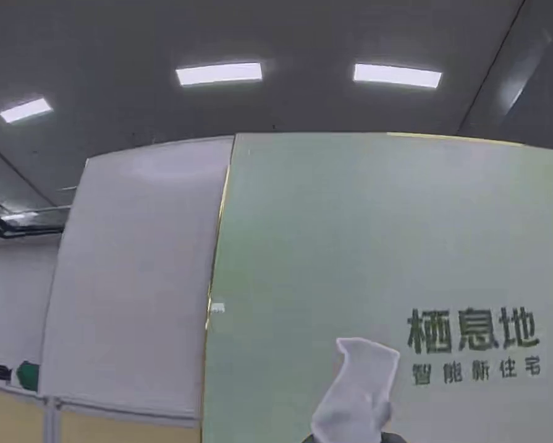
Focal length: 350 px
**Can you measure point (391, 89) to point (502, 80), in feet? Leave out the unit.**
5.1

**Range to point (391, 89), in feet? Leave out the unit.**
15.3

**point (149, 107) further than 40 ft from cam**
Nope

**What's the z-distance of point (432, 15) from the camera, in feet? Leave out the unit.**
11.5

